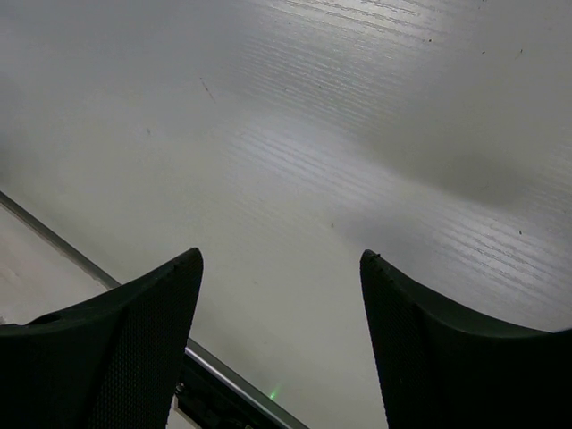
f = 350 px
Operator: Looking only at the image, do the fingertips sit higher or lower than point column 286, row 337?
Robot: Higher.
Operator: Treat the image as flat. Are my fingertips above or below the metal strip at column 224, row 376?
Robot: Above.
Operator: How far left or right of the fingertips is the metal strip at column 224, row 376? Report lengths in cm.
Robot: Left by 6.0 centimetres.
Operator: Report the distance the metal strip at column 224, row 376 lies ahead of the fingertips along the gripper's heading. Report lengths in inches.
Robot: 0.5 inches.
